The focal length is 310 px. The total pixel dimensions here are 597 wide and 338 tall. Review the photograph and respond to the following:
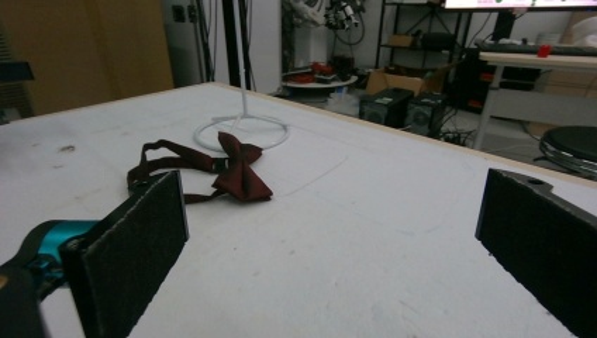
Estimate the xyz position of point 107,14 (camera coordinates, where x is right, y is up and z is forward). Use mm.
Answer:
(-1005, 811, 1601)

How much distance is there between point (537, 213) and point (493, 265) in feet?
0.580

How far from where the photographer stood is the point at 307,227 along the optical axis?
0.260 m

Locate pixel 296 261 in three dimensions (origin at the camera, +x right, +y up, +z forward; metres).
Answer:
(-0.001, -0.068, 0.225)

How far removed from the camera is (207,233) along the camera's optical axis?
25.3 cm

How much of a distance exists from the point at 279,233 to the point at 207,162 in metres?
0.133

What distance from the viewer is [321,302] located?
0.190 meters

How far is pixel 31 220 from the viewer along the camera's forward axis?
0.880 ft

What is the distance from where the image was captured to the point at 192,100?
604 millimetres

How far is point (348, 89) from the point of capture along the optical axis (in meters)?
3.183

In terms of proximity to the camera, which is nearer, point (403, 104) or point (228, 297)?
point (228, 297)

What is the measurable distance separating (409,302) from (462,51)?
9.756 ft

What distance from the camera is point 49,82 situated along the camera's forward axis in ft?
5.012

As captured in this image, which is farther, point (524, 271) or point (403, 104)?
point (403, 104)

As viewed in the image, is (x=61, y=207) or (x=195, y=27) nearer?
(x=61, y=207)

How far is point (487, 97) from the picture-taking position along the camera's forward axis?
1.571 meters

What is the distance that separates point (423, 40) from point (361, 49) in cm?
73.0

